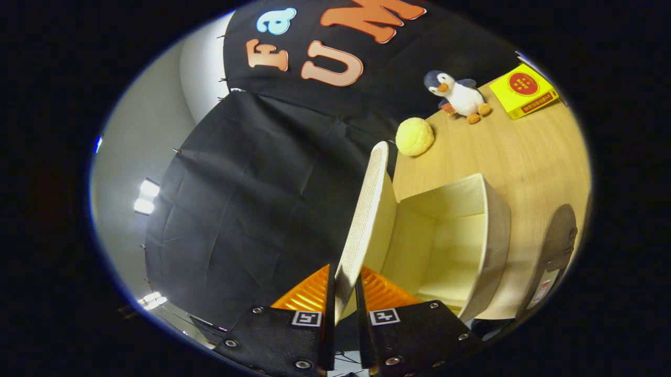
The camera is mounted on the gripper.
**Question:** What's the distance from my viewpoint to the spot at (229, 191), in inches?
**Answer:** 31.9 in

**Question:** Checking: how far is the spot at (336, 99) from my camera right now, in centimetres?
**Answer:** 93.9 cm

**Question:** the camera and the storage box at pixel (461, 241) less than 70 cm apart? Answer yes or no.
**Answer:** yes

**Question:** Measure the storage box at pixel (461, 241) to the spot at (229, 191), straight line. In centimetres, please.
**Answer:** 102.9 cm

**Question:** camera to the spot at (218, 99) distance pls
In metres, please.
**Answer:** 1.019 m

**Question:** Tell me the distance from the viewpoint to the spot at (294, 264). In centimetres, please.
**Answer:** 82.4 cm

